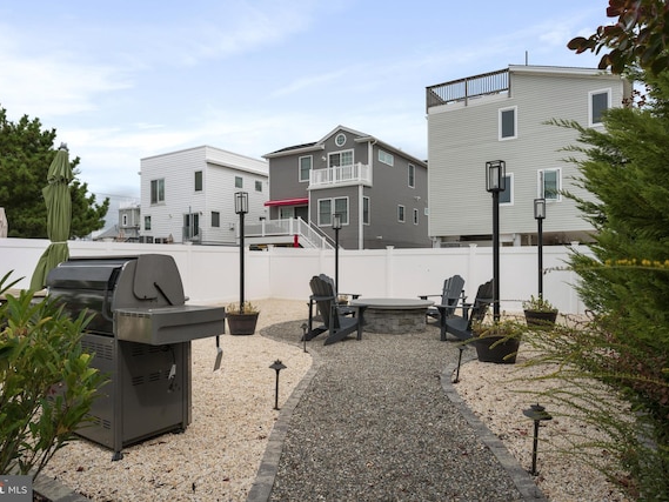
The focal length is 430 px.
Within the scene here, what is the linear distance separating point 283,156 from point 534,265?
16279 millimetres

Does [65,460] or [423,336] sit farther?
[423,336]

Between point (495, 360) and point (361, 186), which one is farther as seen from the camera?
point (361, 186)

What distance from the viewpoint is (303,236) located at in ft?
72.5

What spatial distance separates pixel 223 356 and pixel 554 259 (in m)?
10.2

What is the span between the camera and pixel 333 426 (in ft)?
13.6

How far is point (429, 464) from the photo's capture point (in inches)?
132

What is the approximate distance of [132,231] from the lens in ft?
102

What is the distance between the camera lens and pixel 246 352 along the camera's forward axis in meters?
7.49

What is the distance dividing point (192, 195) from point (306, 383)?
2196 centimetres

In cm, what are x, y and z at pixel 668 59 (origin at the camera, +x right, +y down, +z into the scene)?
(113, -65, 149)

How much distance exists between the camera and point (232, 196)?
85.8 feet

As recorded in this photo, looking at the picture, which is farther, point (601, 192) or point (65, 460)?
point (65, 460)

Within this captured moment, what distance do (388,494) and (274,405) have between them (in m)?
2.12

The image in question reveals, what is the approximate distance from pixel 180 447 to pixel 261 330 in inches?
246

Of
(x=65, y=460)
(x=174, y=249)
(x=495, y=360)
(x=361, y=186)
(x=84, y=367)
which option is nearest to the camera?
(x=84, y=367)

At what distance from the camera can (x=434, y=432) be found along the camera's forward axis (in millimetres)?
4007

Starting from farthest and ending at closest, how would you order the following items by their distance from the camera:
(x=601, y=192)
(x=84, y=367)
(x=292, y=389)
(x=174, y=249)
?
1. (x=174, y=249)
2. (x=292, y=389)
3. (x=601, y=192)
4. (x=84, y=367)

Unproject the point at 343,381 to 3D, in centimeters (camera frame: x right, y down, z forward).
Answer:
(12, 172, 573)

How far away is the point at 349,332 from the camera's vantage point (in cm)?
865

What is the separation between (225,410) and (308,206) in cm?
2036

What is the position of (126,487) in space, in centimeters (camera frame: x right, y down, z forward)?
(-142, 161, 294)

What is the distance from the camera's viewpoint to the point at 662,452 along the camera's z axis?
202cm
